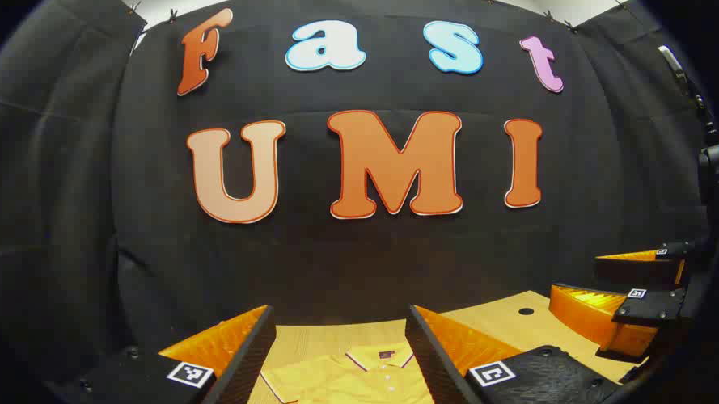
Input: What's the range from the camera to the wooden table at pixel (509,314)?
Output: 63.2 centimeters
Input: In this picture, how far from the camera is the surface at (446,261)?
Output: 76.2 centimeters
Input: Is the surface at (340,191) in excess of 110 centimeters from the lens? Reply YES or NO.
Output: NO
